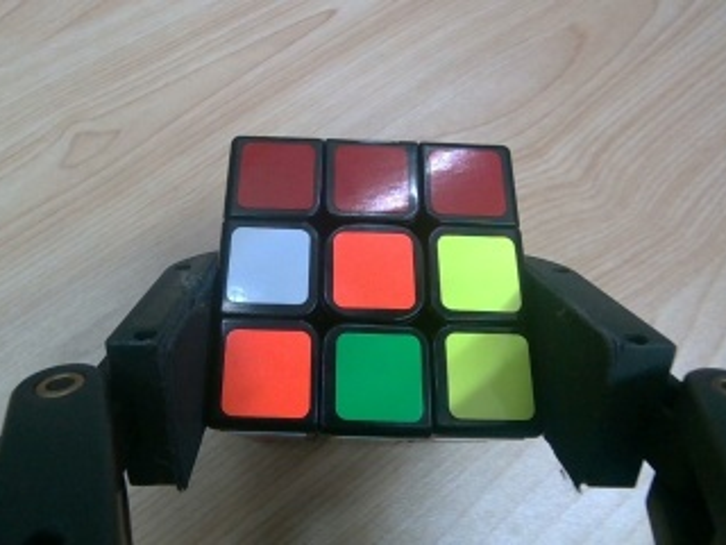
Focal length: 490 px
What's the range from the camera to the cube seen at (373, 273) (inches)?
3.7
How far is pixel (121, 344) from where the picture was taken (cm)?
6.5
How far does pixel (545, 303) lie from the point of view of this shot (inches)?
3.5
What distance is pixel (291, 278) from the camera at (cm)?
9.3
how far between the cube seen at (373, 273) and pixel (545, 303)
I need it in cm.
3.1
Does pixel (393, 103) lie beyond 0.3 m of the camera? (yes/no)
no
